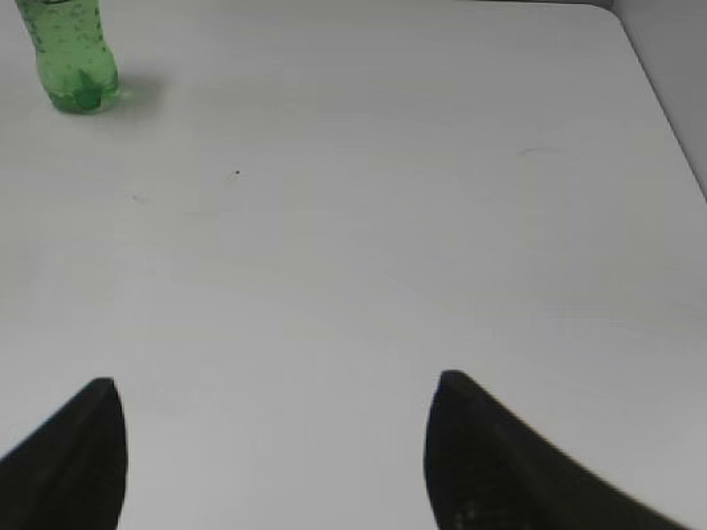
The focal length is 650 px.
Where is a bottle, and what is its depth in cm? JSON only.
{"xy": [76, 62], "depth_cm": 48.7}
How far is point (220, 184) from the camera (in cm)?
47.3
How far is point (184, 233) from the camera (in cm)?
44.4
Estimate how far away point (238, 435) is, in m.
0.354
